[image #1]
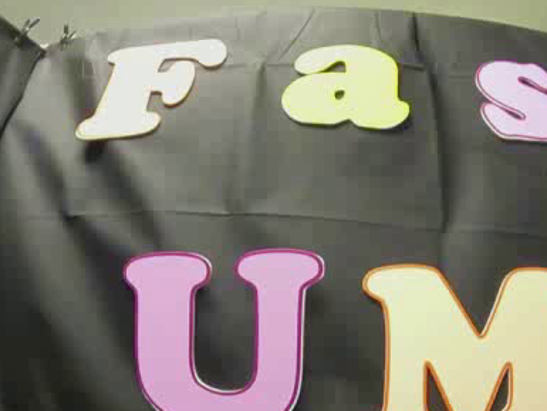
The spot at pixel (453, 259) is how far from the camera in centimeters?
Somewhere near 57.9 centimetres.
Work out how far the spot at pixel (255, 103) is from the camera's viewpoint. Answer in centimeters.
I'd say 72.3 centimetres.
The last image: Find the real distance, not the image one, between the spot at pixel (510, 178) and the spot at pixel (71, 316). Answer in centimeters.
approx 69.0 centimetres
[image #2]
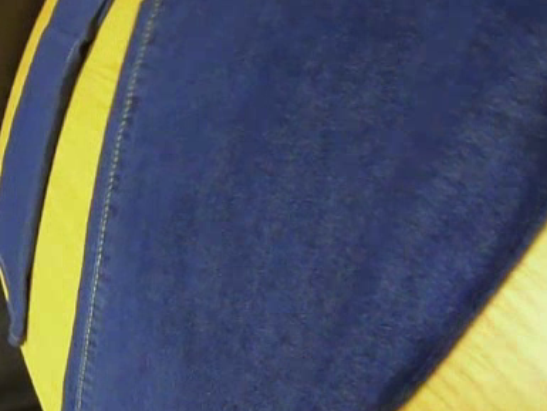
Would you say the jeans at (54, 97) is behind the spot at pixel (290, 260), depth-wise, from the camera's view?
Yes.
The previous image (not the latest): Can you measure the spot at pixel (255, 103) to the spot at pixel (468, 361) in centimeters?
Around 53.6 centimetres, point to point.
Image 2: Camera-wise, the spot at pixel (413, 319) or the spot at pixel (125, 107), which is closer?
The spot at pixel (413, 319).
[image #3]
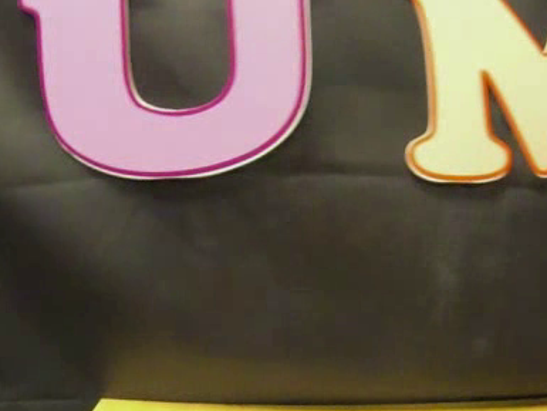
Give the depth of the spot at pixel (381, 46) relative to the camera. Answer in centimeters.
I'd estimate 43.9 centimetres.
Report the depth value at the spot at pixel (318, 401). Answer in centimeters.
51.9 centimetres.
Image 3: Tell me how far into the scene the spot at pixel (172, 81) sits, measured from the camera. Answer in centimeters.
Its depth is about 45.2 centimetres.
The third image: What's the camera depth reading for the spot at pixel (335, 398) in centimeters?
51.9 centimetres from the camera.
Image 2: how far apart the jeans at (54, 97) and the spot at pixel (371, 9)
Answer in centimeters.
Roughly 28.2 centimetres in a straight line.
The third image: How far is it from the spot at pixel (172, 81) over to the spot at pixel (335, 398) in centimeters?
About 46.6 centimetres.
